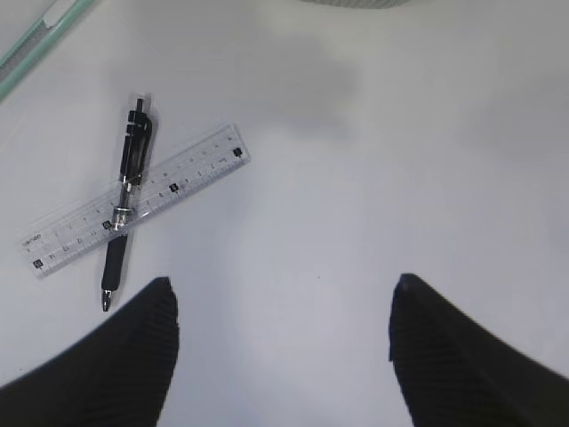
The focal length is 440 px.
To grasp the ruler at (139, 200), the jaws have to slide left.
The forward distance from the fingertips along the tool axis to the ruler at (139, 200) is 18 cm.
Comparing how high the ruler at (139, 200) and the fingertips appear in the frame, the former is higher.
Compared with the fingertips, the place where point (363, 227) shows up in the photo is higher.
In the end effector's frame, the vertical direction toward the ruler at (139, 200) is down.
